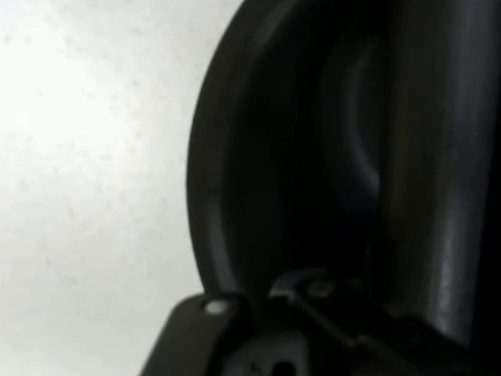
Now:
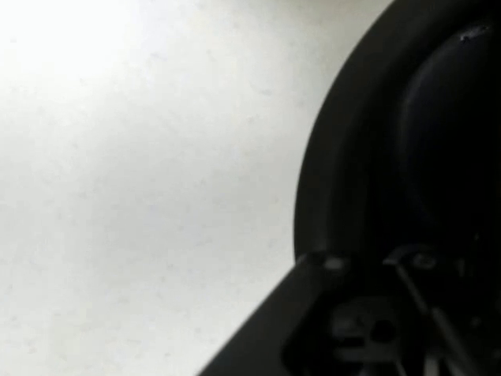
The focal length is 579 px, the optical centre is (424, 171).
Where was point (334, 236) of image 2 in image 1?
moved
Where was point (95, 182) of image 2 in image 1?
out of view
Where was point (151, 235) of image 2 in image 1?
out of view
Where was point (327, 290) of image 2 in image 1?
on the gripper
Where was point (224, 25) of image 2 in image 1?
hidden
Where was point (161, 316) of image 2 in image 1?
out of view
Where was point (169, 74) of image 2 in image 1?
out of view
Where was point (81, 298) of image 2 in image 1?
out of view
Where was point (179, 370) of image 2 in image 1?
out of view
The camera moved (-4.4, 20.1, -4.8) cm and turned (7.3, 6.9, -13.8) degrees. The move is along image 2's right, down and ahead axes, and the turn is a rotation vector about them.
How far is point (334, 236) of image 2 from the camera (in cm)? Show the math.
In image 1: it moved, so can't triangulate
Estimated depth ≈ 15.3 cm
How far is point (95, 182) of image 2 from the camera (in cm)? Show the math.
In image 1: out of view, so can't triangulate
Estimated depth ≈ 36.3 cm
